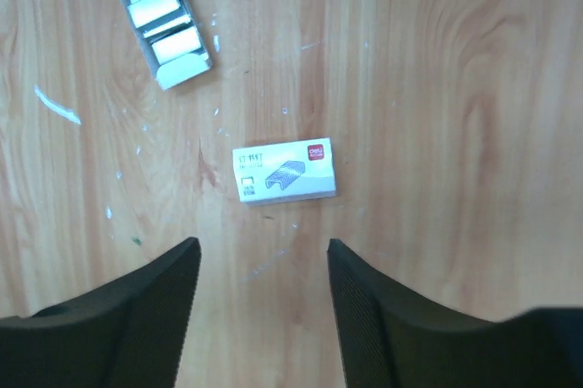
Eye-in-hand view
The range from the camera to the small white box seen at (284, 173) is 19.7 centimetres.
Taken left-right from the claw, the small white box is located 0.9 centimetres right.
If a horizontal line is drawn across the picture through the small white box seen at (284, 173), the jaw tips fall below it.
